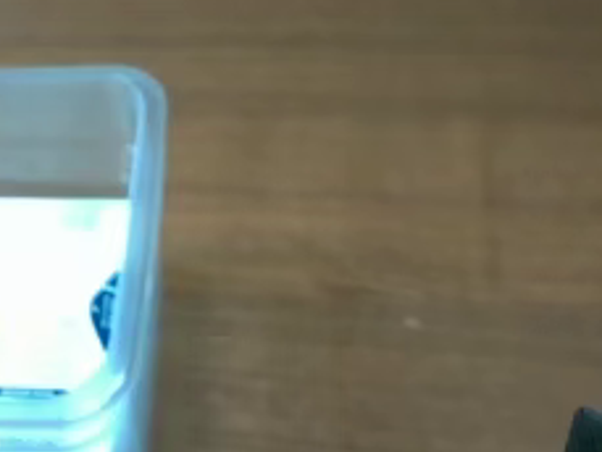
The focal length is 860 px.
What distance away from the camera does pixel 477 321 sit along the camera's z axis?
349mm

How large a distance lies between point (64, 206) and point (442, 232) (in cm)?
15.9

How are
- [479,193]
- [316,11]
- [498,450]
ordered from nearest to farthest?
[498,450] → [479,193] → [316,11]

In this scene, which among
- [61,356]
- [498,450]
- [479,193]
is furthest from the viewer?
[479,193]

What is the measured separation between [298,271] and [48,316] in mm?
111

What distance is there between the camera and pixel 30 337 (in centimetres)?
28.8

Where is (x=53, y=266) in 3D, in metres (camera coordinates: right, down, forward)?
(-0.091, 0.015, 0.308)

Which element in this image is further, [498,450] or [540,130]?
[540,130]

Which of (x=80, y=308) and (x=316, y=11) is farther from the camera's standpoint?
(x=316, y=11)

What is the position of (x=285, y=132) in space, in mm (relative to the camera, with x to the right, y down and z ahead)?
(-9, -45, 411)

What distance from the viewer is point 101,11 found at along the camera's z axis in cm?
46.9

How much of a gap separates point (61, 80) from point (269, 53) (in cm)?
17.4

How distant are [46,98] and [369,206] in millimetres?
154

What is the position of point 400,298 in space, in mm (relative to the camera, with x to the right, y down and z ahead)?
(38, 28, 354)

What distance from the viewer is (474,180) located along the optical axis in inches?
15.44

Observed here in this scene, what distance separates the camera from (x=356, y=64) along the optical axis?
1.442 feet

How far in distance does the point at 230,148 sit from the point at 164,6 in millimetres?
118

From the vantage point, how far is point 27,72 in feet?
0.95

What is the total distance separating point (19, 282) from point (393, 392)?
5.61 inches

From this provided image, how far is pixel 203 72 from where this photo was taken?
436mm

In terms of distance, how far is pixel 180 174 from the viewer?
39.4 cm

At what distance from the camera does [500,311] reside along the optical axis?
1.153 ft
